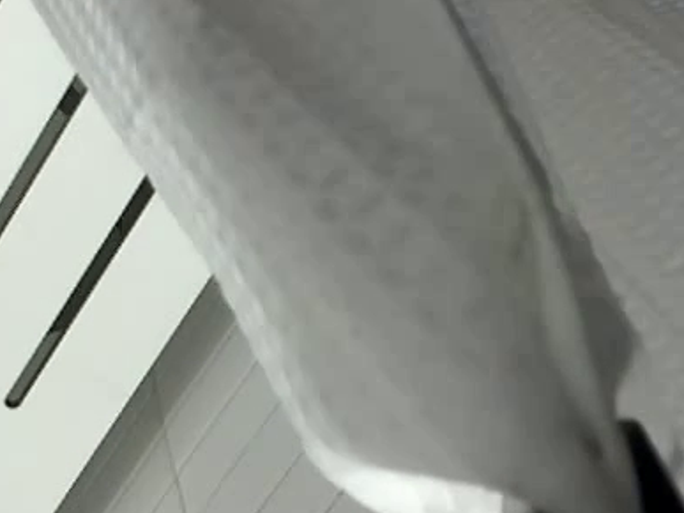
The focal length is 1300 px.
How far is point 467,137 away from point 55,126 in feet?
3.002

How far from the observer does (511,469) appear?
0.471ft

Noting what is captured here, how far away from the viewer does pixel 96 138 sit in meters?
1.054

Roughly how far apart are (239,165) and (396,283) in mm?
27

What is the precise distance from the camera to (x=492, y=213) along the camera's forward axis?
0.160m

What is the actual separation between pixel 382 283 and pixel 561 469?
3.1 cm

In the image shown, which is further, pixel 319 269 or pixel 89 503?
pixel 89 503

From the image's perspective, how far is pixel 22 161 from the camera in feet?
3.446

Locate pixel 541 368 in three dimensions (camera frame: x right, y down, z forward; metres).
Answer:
(0.023, 0.013, 0.149)

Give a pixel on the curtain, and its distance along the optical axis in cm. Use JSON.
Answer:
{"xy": [366, 158], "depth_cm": 16.5}

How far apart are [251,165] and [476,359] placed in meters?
0.040

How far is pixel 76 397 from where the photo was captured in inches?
45.00

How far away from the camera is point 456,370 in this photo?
0.150 meters

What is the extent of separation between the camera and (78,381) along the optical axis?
3.731ft

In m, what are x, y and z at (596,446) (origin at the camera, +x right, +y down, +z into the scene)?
(0.030, 0.022, 0.150)

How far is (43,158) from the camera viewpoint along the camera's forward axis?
1.057 metres
